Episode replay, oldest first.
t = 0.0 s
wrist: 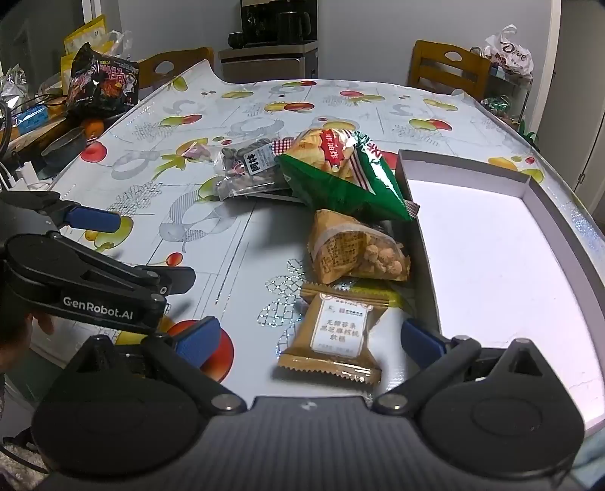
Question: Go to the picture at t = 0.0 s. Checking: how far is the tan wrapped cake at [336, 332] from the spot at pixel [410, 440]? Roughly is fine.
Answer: Approx. 120 mm

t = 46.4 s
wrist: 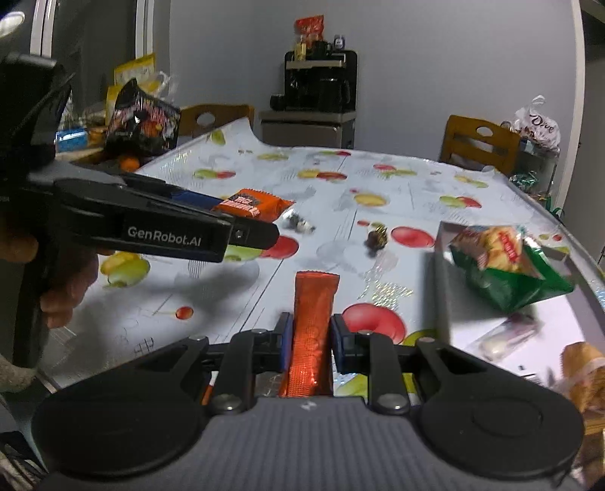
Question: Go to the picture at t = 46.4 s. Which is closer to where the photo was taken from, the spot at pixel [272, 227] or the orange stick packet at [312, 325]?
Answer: The orange stick packet at [312, 325]

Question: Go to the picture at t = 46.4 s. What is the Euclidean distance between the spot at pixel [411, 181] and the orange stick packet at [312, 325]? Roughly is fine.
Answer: Approx. 511 mm

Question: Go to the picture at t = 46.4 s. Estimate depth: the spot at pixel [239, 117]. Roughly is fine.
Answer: Approx. 806 mm

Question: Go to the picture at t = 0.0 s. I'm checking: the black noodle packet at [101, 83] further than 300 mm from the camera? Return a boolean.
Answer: True

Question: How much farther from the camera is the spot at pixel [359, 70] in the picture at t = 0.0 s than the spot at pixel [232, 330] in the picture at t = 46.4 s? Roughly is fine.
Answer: 1074 mm

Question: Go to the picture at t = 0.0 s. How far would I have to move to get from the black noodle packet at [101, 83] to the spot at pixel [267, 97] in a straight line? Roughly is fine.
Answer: Approx. 422 mm

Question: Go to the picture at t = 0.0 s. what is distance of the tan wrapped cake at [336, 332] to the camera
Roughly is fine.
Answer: Approx. 161 mm

